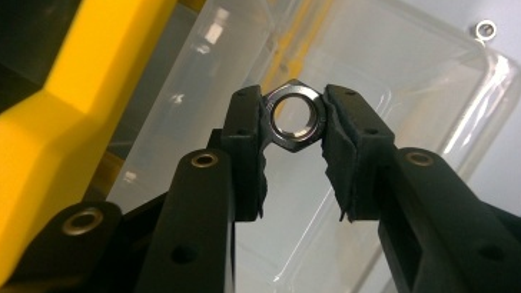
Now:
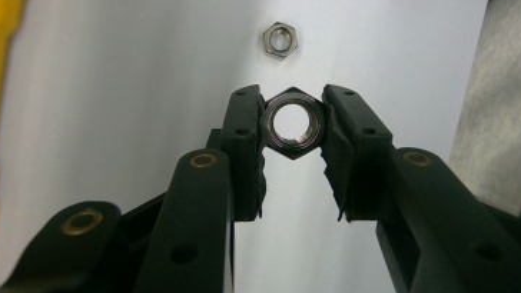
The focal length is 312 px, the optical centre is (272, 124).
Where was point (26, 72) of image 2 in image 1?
[331, 20]
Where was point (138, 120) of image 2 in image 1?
[382, 60]
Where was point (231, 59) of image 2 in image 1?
[446, 38]
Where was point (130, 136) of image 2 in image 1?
[375, 68]
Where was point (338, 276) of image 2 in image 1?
[477, 189]
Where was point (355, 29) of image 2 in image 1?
out of view
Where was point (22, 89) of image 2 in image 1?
[325, 29]
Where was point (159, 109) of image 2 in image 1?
[396, 56]
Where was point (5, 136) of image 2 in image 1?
[309, 51]
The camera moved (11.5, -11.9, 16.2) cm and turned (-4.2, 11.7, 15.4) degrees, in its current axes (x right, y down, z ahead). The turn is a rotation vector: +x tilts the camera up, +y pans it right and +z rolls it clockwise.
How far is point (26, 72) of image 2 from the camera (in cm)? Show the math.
Match in image 1: (331, 20)
Lens distortion: small
Without the rotation = (331, 20) rotated by (4.2, -11.7, -15.4) degrees = (235, -9)
Shift in x = 235 - 26 = 209 px
Pixels from centre = 235 - 272 = -37 px
Depth = (focal length × move right - pixels from centre × move ahead) / shift = (312 × 11.5 - (-37) × 16.2) / 209 = (3588 - (-599.4)) / 209 = 4187.4 / 209 = 20.0 cm
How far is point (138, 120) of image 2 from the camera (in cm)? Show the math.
Match in image 1: (382, 60)
Lens distortion: small
Without the rotation = (382, 60) rotated by (4.2, -11.7, -15.4) degrees = (293, 21)
Shift in x = 293 - 138 = 155 px
Pixels from centre = 293 - 272 = 21 px
Depth = (focal length × move right - pixels from centre × move ahead) / shift = (312 × 11.5 - 21 × 16.2) / 155 = (3588 - 340.2) / 155 = 3247.8 / 155 = 21.0 cm
